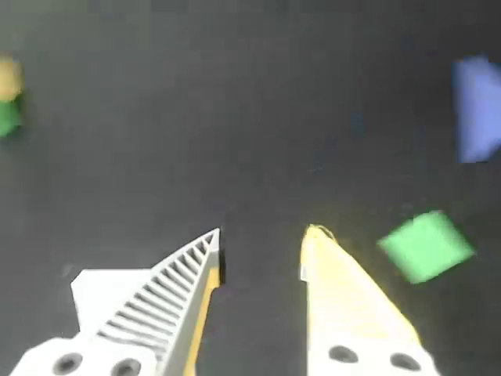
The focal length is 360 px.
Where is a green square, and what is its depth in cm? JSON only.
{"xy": [424, 245], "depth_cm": 23.7}
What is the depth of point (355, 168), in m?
0.244
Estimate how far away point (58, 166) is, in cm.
30.4
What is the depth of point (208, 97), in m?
0.266
